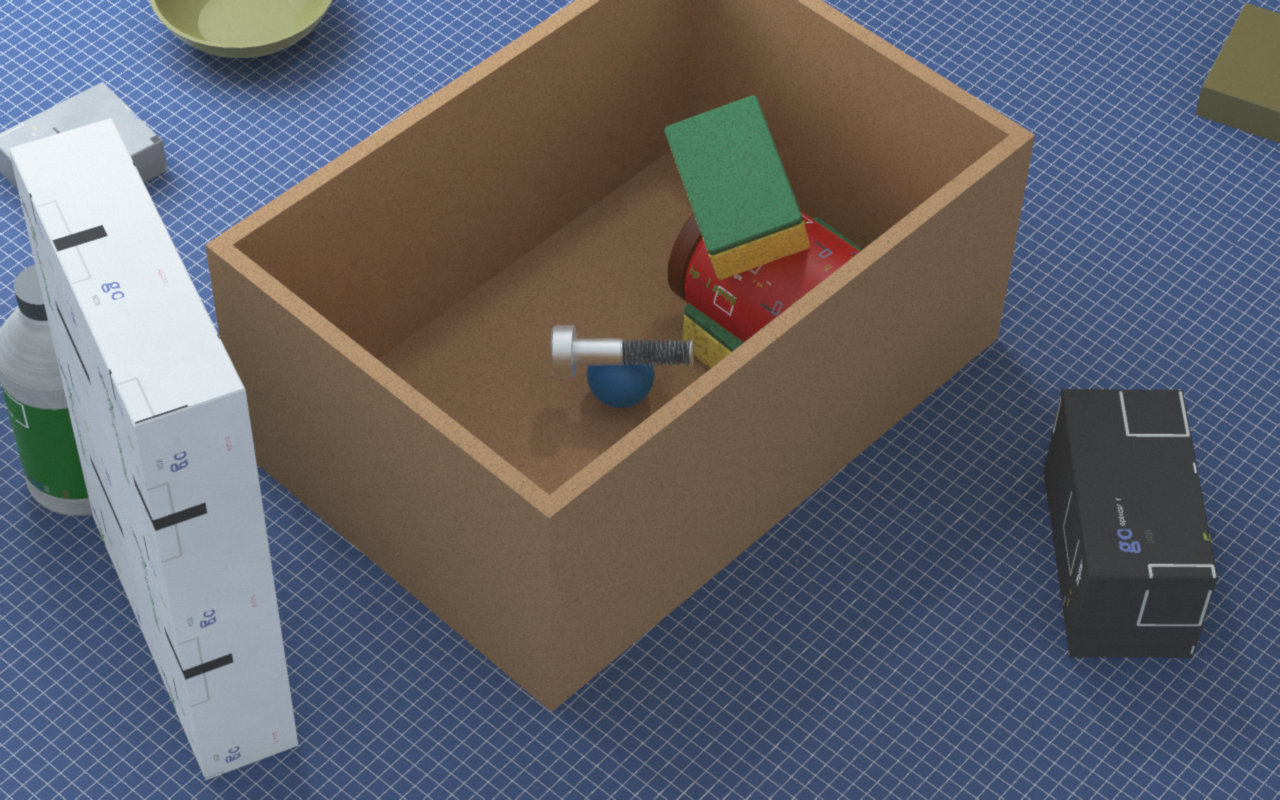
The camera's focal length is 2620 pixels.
Input: Identify whichever of the ball @ column 620, row 383 and the box @ column 160, row 443 lies farther from the camera.
Output: the ball
Input: What's the depth to point column 2, row 151, in m?
Output: 1.64 m
Input: What's the depth to point column 774, row 454, in m?
Output: 1.44 m
